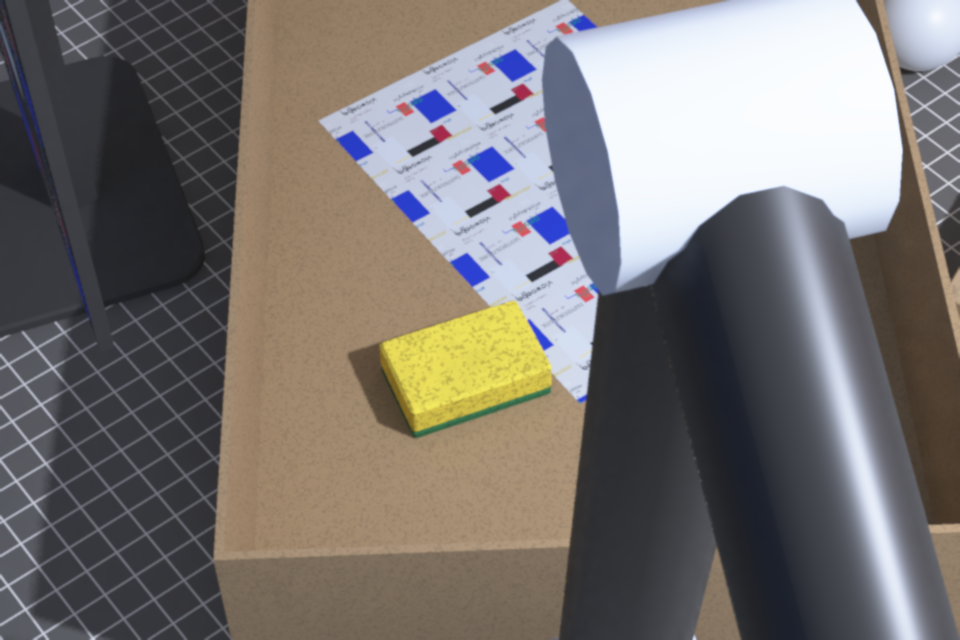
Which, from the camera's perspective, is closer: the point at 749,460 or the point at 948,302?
the point at 749,460

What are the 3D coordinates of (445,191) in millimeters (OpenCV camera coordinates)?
(-23, -85, 1312)

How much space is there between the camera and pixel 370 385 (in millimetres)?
1211

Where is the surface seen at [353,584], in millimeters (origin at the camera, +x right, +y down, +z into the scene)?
(-65, 136, 1018)

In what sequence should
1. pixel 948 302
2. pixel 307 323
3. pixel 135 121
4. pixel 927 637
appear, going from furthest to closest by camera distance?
pixel 135 121 → pixel 307 323 → pixel 948 302 → pixel 927 637

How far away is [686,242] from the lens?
53.9 cm

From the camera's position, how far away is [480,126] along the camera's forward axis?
1.349 m

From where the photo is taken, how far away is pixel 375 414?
1197mm

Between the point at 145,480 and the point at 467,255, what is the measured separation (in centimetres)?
25.5

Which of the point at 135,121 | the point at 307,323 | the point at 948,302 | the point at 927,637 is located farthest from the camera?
the point at 135,121

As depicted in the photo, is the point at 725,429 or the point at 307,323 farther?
the point at 307,323

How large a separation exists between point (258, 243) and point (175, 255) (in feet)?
0.250

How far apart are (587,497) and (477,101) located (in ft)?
2.217

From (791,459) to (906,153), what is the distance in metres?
0.691

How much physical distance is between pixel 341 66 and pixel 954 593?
584 mm

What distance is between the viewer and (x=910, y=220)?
1.174 m

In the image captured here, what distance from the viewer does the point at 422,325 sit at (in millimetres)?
1240

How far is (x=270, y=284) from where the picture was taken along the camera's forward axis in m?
1.264

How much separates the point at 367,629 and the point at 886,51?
0.483 m

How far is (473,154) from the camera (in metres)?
1.332

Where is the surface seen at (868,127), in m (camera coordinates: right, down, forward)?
(0.105, -0.052, 0.537)

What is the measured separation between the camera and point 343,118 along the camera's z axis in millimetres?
1356
